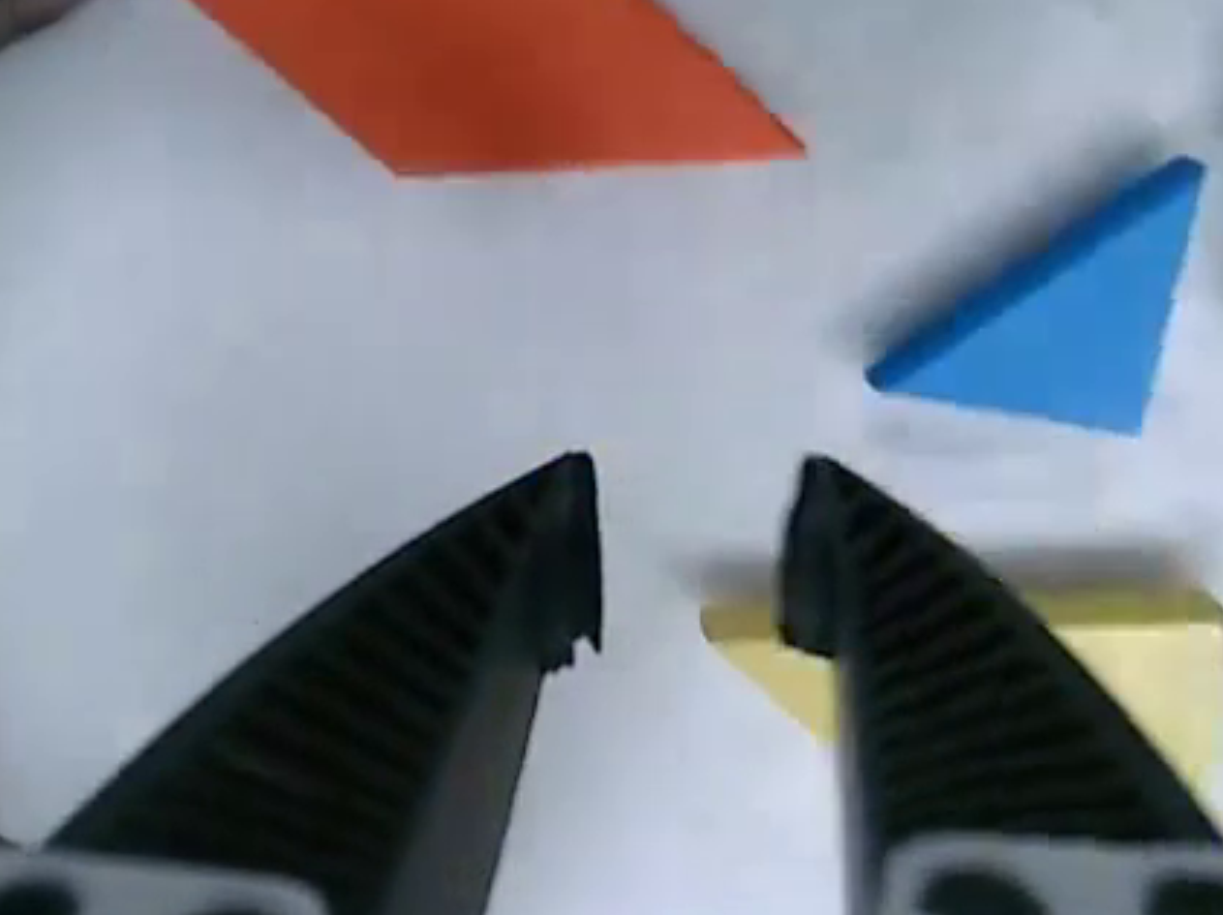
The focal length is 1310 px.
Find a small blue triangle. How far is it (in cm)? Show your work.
Position in the image: (1058, 341)
Edges: (1026, 259), (1141, 427)
Span in pixels = √((1141 - 1026)² + (427 - 259)²) = 204 px
Real span ≈ 2.7 cm
Distance from the camera = focal length · real span / span in pixels = 1310 · 2.7 / 204 = 17.3 cm
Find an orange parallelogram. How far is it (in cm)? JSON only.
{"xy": [460, 59], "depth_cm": 15.2}
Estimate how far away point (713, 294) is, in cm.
16.4
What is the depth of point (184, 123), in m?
0.155
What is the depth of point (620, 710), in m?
0.179
